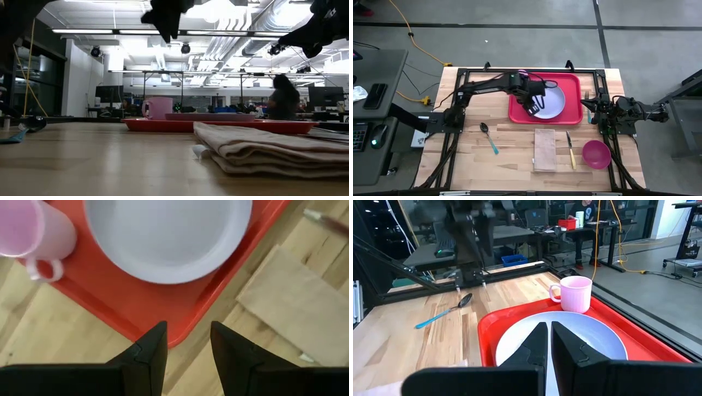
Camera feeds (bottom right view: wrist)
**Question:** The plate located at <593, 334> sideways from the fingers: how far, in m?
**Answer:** Looks like 0.133 metres right.

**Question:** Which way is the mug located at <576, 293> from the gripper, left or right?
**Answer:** Right, as far as I can tell.

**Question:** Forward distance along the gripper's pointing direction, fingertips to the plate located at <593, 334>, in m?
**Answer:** Looks like 0.257 metres.

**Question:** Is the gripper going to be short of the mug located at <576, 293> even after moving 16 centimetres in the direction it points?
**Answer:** Yes.

